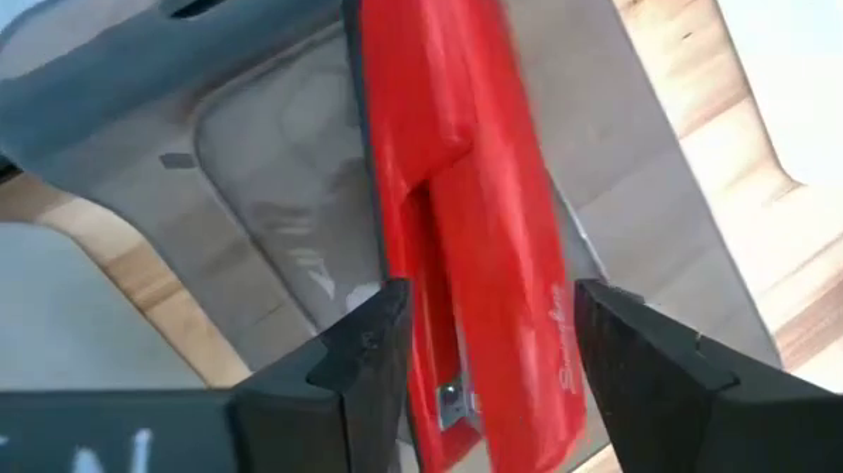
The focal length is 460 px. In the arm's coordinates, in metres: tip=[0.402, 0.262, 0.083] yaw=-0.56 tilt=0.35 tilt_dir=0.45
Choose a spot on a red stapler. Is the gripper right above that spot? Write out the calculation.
Red stapler: pixel (473, 219)
Spot straight below the gripper: (467, 279)
Offset right in the picture ≈ 0.001 m
Offset up in the picture ≈ 0.019 m
Picture right, in the arm's axes = (cos(yaw), sin(yaw)) = (cos(-0.56), sin(-0.56)) = (0.847, -0.531)
Picture up, in the arm's axes = (-sin(yaw), cos(yaw)) = (0.531, 0.847)
Move = offset right × picture right + offset up × picture up = 0.001 × (0.847, -0.531) + 0.019 × (0.531, 0.847) = (0.011, 0.016) m
New position = tip + move = (0.402, 0.262) + (0.011, 0.016) = (0.413, 0.278) m
Distance to move = √(0.011² + 0.016²) = 0.019 m
Lined up (within 0.02 m)? 0.019 < 0.02, so yes
